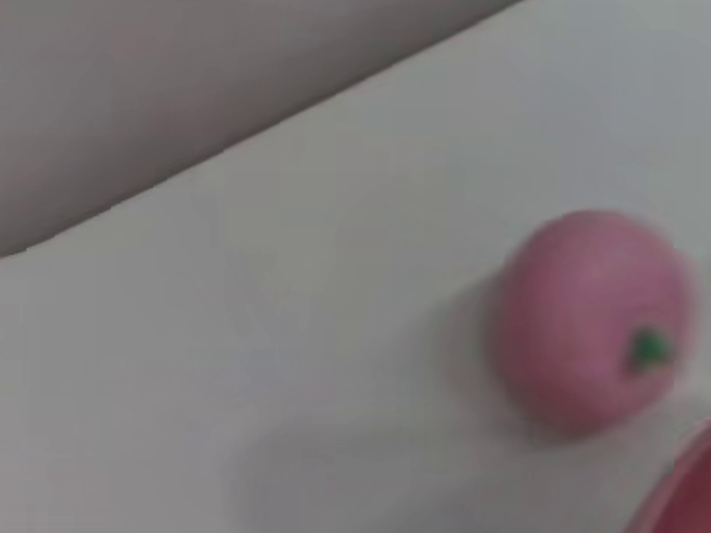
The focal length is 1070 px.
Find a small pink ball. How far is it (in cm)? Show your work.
Pixel: (595, 306)
Endpoints: (544, 416), (640, 224)
Apparent size = √((640 - 544)² + (416 - 224)²) = 215 px
True size ≈ 6.7 cm
Depth = focal length · true size / apparent size = 1070 · 6.7 / 215 = 33.3 cm
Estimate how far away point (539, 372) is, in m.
0.324
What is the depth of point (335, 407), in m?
0.355
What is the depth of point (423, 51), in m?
0.448
